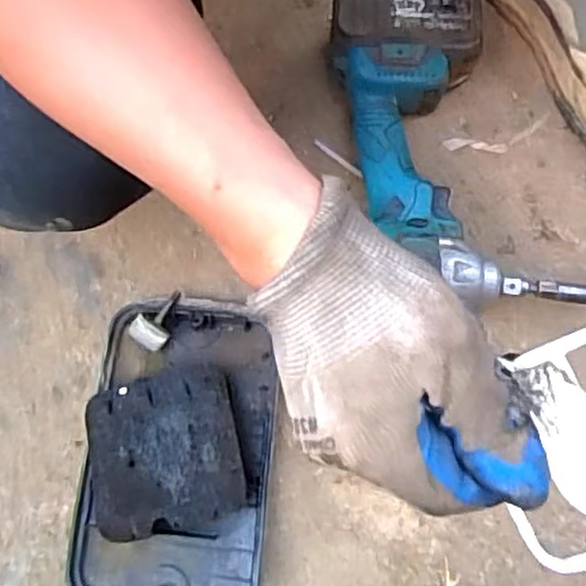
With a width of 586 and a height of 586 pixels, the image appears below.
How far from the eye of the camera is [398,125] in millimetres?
508

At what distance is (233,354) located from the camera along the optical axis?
20.33 inches

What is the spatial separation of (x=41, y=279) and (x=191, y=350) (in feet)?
0.417

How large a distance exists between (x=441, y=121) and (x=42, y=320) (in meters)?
0.343

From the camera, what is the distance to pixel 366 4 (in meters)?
0.492

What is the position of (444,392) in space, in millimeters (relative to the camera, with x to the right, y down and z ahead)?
(52, 33, 248)

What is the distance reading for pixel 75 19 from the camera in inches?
9.94

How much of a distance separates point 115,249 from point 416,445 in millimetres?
351

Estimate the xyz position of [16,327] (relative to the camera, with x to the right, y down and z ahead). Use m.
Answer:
(-0.204, 0.022, 0.520)

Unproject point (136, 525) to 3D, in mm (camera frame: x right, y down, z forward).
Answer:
(-97, 140, 449)

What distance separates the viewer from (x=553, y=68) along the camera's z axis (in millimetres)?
545

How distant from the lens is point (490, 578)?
484 millimetres

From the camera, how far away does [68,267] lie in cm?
53.2

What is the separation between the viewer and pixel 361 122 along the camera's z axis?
507 mm

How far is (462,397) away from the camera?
24.6 cm
